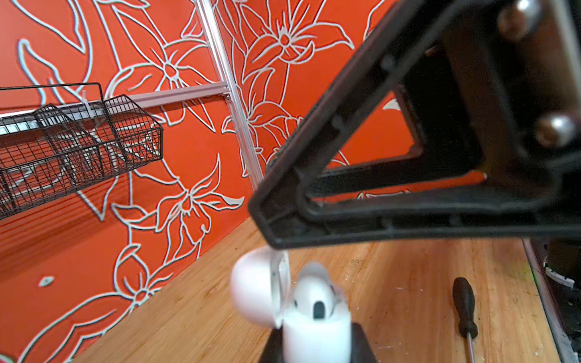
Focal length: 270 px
Question: How much distance separates the camera from the spot at column 280, row 279?
Answer: 90 millimeters.

Question: Tell me how far into the scene the black screwdriver near column 464, row 307 sits, measured from the camera.
Answer: 327 millimeters.

Question: Tell me how far it is between the black screwdriver near column 464, row 307 and the spot at column 269, row 351.
Answer: 357 millimeters.

Question: Which is further off, the spot at column 522, row 219 or the spot at column 287, row 121?
Answer: The spot at column 287, row 121.

Question: checking depth order, the spot at column 181, row 238 or the white charging case near column 316, row 361 nearer the camera?
Answer: The white charging case near column 316, row 361.

Question: Which has the lower depth value, the spot at column 34, row 151 or the spot at column 383, row 319?
Answer: The spot at column 383, row 319.

Question: Give the depth of the spot at column 269, row 351 relative to the camera.
Answer: 79 millimeters.

